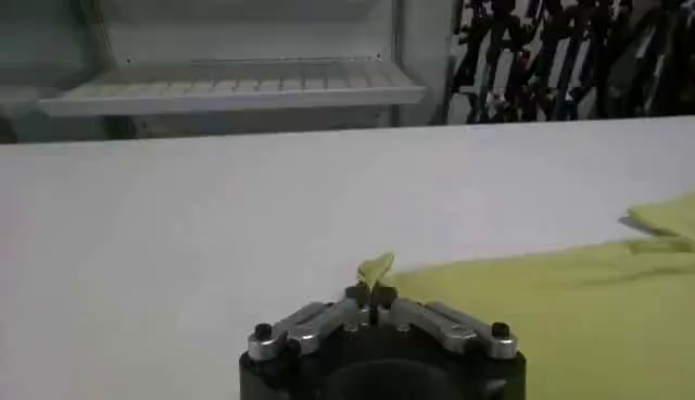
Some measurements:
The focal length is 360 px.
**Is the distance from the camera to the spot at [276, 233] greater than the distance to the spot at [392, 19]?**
Nope.

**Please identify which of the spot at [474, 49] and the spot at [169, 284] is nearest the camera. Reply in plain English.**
Of the spot at [474, 49] and the spot at [169, 284], the one in front from the camera's view is the spot at [169, 284].

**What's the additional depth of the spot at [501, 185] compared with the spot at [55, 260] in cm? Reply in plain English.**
Measured from the camera, the spot at [501, 185] sits behind the spot at [55, 260] by 9.7 cm.

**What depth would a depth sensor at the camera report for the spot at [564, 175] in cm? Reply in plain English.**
The distance from the camera to the spot at [564, 175] is 37.4 cm.

